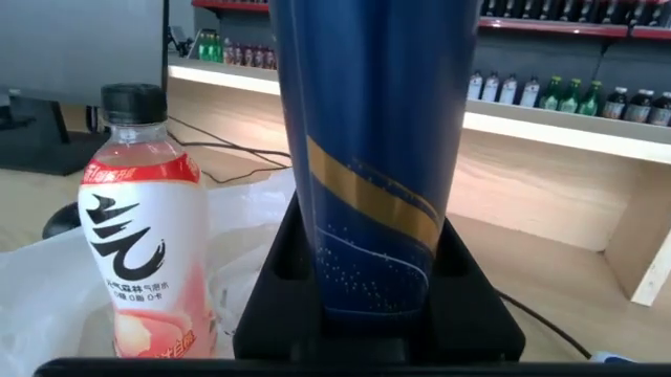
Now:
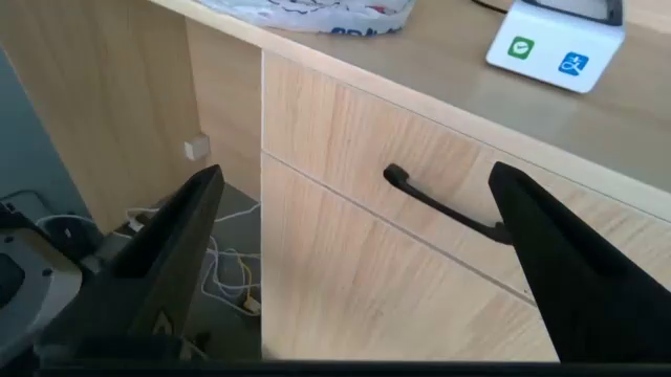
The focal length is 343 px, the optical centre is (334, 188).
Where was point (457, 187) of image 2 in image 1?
out of view
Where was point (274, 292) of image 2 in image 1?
out of view
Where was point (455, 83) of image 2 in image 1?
out of view
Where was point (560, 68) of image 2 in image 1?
out of view
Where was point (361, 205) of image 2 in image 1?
out of view
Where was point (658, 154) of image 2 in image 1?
out of view
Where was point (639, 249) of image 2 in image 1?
out of view
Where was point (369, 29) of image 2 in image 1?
out of view
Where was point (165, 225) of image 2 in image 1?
on the gripper
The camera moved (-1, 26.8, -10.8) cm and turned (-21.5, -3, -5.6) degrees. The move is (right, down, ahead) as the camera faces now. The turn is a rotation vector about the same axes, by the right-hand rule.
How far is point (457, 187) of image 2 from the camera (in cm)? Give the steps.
Match in image 1: out of view, so can't triangulate
Depth by eye: about 26.1 cm
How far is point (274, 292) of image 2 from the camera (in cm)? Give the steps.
Match in image 1: out of view, so can't triangulate
Depth by eye: about 57.9 cm
